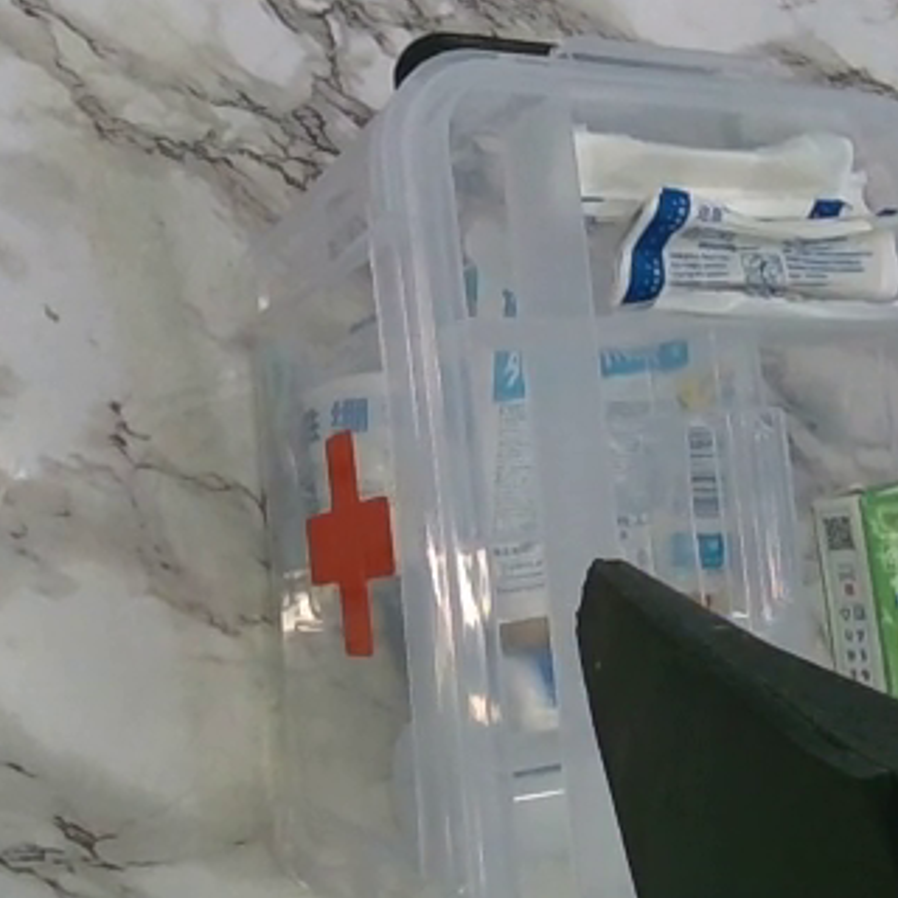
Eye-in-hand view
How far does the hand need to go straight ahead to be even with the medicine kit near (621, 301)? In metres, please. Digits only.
0.110
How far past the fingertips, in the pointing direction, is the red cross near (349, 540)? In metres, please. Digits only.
0.080
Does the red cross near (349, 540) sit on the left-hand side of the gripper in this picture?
nope
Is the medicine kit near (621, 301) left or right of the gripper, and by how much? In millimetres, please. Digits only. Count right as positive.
83
